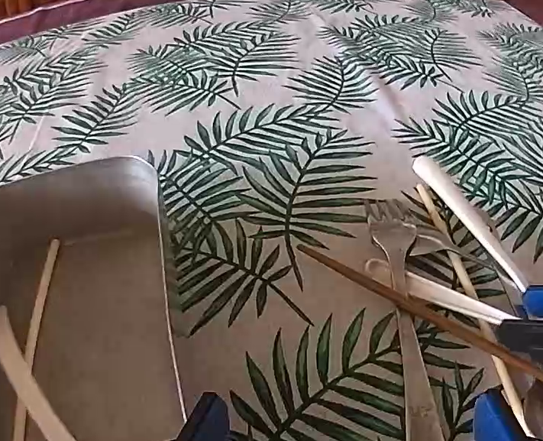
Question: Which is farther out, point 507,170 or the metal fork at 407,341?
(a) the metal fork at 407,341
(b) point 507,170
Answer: (b) point 507,170

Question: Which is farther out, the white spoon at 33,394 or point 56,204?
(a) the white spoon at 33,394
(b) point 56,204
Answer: (b) point 56,204

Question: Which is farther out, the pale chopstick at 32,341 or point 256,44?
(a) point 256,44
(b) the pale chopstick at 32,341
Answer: (a) point 256,44

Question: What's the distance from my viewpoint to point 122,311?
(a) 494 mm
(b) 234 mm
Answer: (b) 234 mm

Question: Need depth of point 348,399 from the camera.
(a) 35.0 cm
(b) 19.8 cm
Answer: (b) 19.8 cm

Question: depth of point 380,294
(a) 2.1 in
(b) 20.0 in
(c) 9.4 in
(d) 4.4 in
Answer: (c) 9.4 in

